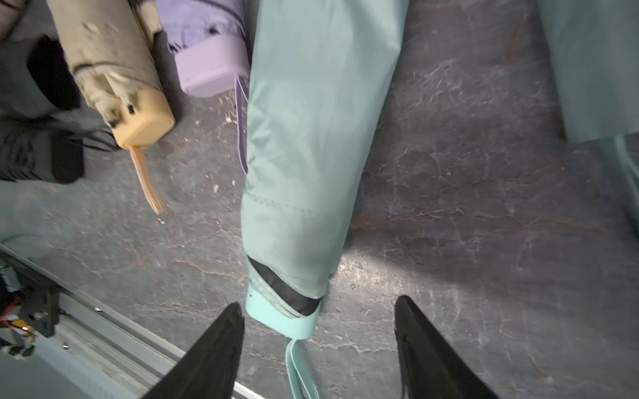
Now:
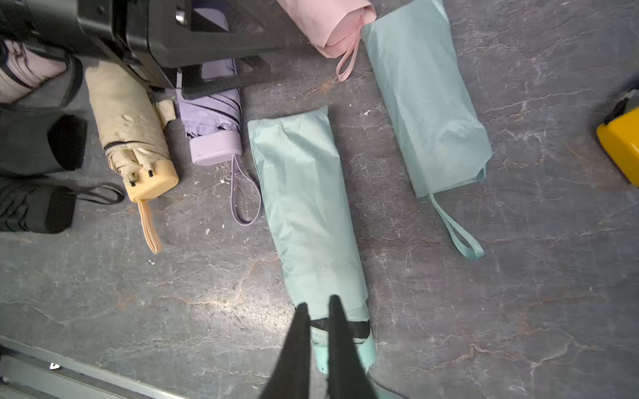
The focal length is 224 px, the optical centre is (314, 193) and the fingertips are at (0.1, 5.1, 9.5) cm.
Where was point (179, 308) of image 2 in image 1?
[193, 275]
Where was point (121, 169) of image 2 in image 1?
[97, 104]
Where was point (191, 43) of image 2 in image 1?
out of view
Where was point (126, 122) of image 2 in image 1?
[90, 34]
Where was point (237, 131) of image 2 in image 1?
[240, 36]
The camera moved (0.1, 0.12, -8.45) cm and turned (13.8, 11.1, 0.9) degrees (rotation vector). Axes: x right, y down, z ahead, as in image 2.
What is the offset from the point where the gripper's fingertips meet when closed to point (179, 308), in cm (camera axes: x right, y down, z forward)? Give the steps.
Same point in image 1: (193, 275)
Lens distortion: small
With the camera's turn undone = (193, 275) rotated by (-13.8, -11.1, -0.9) degrees = (107, 366)
Shift in x = 107 - 179 = -72 px
Pixels from centre = 107 - 314 = -207 px
Depth = (focal length * move right - pixels from centre * move ahead) / shift = (224 * 0.1 - (-207) * (-8.45)) / (-72) = (22.4 - 1749.15) / (-72) = -1726.75 / (-72) = 24.0 cm
Right of the camera ~ -14.5 cm
Down from the camera ~ 11.5 cm
From the fingertips = (right, down, depth) - fingertips = (-14.5, 11.5, 24.0) - (0.1, 5.1, 9.5) = (-14.6, 6.4, 14.5) cm
Would closing now pinch that exact spot? no
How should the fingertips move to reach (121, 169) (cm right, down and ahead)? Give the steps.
Same point in image 1: (97, 104)
Lens distortion: small
With the camera's turn undone = (97, 104) rotated by (-13.8, -11.1, -0.9) degrees = (13, 153)
Shift in x = 13 - 121 = -108 px
Pixels from centre = 13 - 314 = -301 px
Depth = (focal length * move right - pixels from centre * move ahead) / shift = (224 * 0.1 - (-301) * (-8.45)) / (-108) = (22.4 - 2543.45) / (-108) = -2521.05 / (-108) = 23.3 cm
Right of the camera ~ -20.1 cm
Down from the camera ~ -2.3 cm
From the fingertips = (right, down, depth) - fingertips = (-20.1, -2.3, 23.3) - (0.1, 5.1, 9.5) = (-20.2, -7.4, 13.8) cm
Would closing now pinch that exact spot? no
